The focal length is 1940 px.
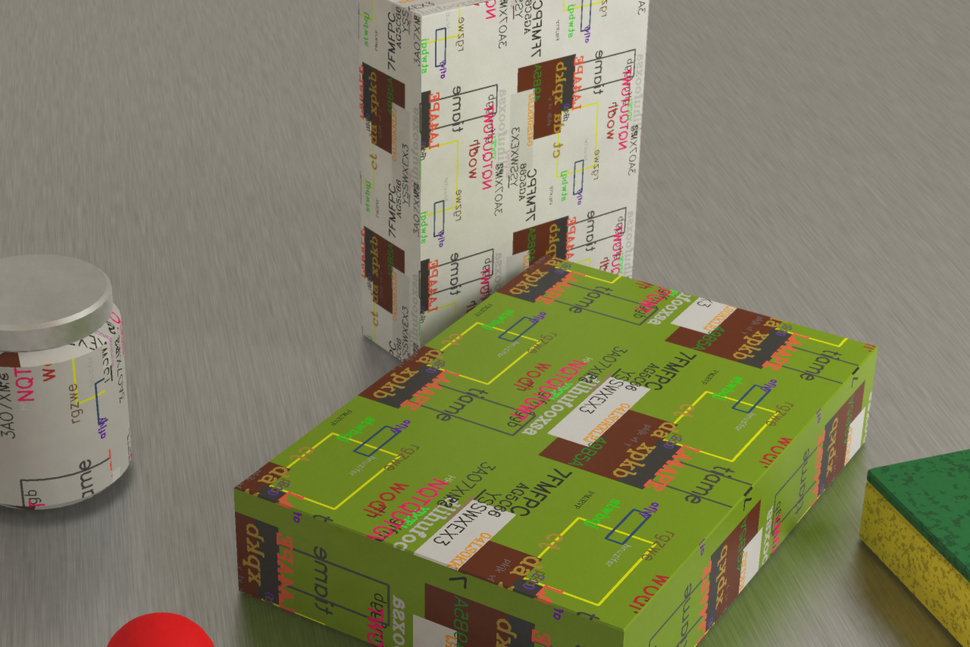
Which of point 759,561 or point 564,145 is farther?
point 564,145

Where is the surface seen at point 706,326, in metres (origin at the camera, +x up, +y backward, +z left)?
(-0.001, -1.035, -0.118)

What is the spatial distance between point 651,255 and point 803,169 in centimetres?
18.7

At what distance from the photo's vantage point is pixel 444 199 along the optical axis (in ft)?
3.479

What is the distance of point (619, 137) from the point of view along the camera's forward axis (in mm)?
1124

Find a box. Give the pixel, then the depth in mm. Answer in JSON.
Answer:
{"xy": [558, 471], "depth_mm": 904}

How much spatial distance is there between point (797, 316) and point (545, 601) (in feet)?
1.357

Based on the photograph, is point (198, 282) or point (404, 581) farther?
point (198, 282)

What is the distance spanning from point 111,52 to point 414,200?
0.582 meters

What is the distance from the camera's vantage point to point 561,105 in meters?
1.086

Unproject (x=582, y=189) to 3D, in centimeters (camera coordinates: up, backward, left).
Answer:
(7.8, -112.3, -5.6)

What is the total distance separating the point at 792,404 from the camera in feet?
3.159

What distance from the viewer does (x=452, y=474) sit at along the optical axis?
900mm

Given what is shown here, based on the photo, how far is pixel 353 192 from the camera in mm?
1323

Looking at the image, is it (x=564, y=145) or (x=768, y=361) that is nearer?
(x=768, y=361)

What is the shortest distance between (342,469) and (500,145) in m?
0.248

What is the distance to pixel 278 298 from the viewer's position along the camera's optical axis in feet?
3.875

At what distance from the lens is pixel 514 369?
0.989 metres
